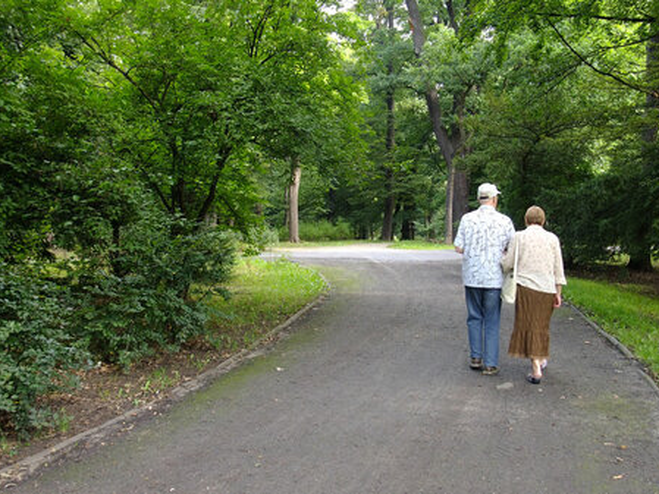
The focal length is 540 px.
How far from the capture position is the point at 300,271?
1514 centimetres

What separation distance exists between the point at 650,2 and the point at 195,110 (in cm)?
773

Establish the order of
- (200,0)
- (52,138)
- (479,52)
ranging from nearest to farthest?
(52,138), (200,0), (479,52)

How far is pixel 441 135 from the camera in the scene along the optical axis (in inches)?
1006

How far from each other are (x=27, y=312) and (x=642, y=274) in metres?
17.3

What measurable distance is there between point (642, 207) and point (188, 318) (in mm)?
11201

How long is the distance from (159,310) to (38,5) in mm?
4463

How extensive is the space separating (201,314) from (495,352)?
346 cm

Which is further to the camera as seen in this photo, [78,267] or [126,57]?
[126,57]

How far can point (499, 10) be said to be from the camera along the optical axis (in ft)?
29.5

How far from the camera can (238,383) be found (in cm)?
573

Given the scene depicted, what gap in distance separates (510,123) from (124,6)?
10469 millimetres

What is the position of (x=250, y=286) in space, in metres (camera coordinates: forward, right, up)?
(12.50, -1.81, -0.91)

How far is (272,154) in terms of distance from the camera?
8.58 meters

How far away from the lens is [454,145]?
26.1 metres

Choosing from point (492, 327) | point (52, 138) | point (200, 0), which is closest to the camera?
point (492, 327)

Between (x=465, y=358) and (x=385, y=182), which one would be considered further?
(x=385, y=182)

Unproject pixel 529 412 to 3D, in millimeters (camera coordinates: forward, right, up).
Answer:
(4606, 1757, -1459)

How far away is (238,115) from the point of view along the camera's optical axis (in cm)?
743

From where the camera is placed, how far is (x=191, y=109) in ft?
26.0

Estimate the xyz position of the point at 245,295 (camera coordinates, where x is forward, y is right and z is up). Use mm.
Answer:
(11149, -1703, -995)

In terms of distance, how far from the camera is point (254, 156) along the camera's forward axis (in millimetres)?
8703

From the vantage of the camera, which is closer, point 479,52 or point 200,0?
point 200,0
